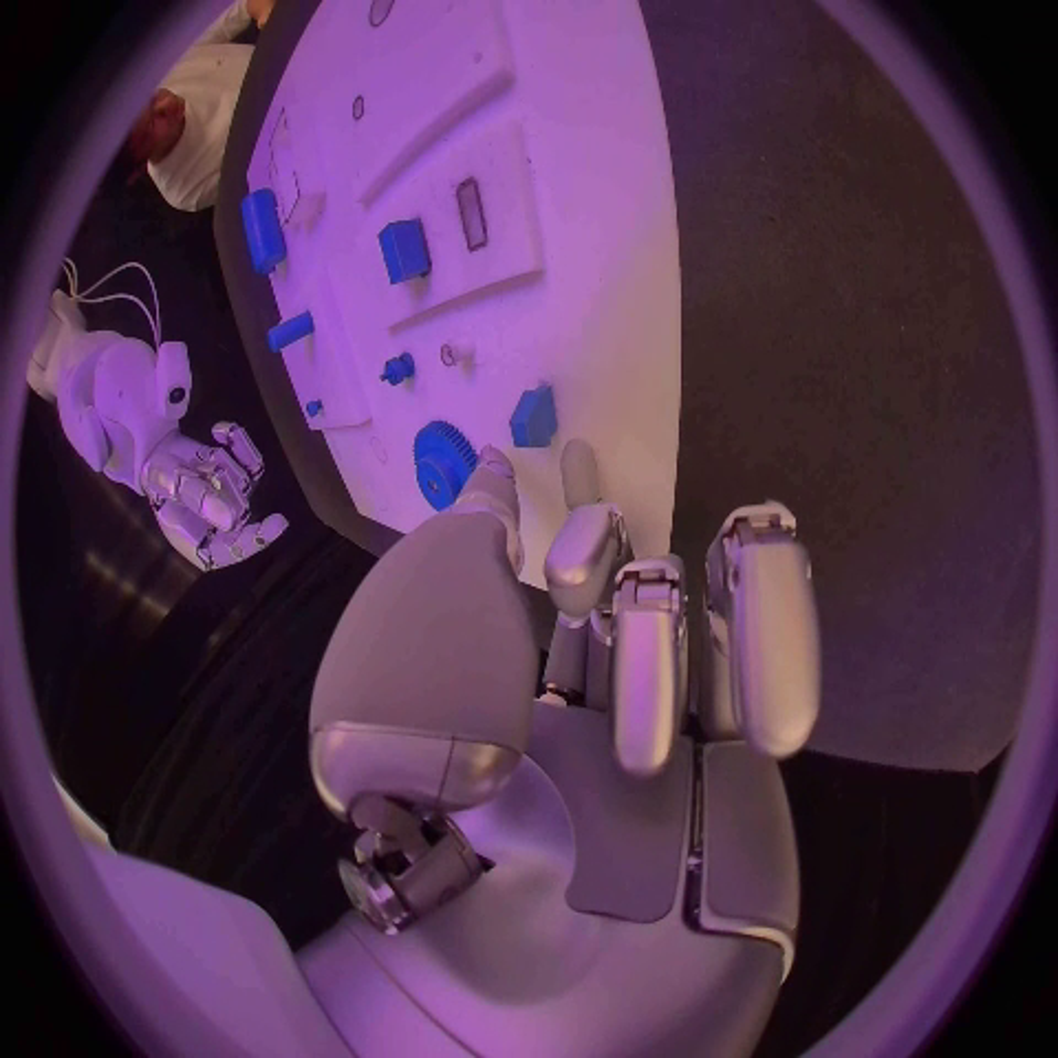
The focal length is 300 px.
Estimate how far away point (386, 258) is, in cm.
11.2
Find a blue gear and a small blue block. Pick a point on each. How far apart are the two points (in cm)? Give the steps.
Blue gear: at (446, 457), depth: about 19.8 cm
Small blue block: at (534, 419), depth: about 14.0 cm
Gap in the image plane: about 5.9 cm
Depth gap = 19.8 - 14.0 = 5.8 cm
Straight-line distance = sqrt(gap in the image plane^2 + depth gap^2) = sqrt(5.9^2 + 5.8^2) = 8.3 cm
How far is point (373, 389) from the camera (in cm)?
21.7
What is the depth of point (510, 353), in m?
0.145
